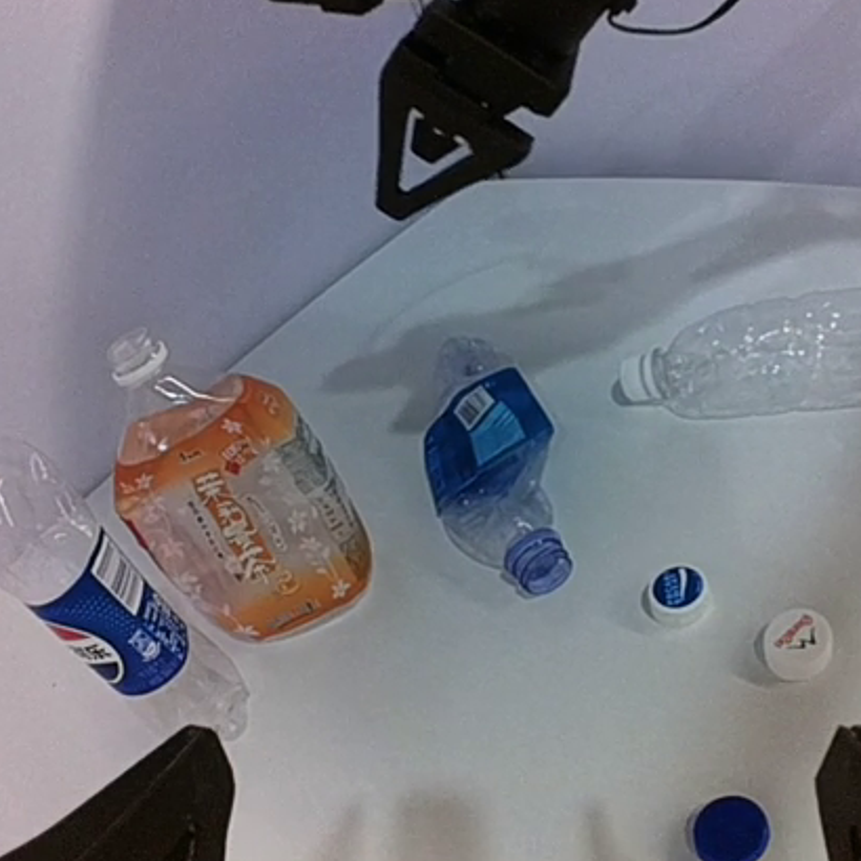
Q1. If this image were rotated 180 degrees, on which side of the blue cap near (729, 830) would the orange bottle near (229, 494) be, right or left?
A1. right

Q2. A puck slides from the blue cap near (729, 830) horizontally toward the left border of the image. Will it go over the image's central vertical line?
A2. yes

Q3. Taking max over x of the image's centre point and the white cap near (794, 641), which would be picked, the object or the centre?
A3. the object

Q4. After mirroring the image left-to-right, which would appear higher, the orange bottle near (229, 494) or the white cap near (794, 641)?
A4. the orange bottle

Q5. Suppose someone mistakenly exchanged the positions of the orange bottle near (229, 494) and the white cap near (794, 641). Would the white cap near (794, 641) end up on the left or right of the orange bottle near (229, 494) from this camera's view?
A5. left

